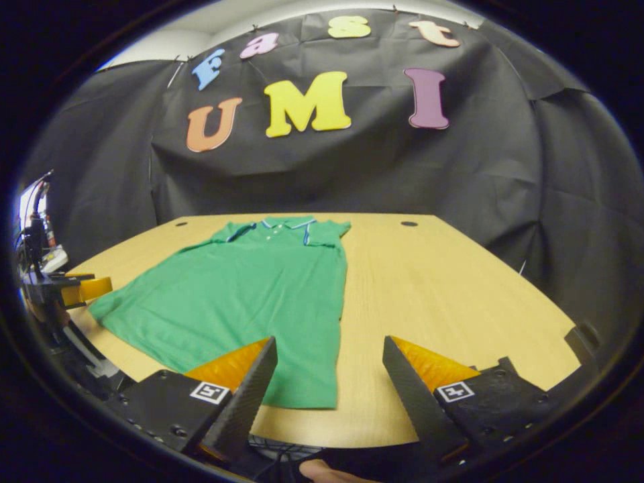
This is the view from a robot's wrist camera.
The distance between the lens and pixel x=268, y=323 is 0.24 m.
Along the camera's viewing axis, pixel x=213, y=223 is 0.73 m out.
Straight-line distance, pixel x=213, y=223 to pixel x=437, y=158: 0.86 m.
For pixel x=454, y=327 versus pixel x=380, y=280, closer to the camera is pixel x=454, y=327.
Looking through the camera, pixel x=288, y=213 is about 0.79 m away.
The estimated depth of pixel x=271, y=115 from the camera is 0.71 m.
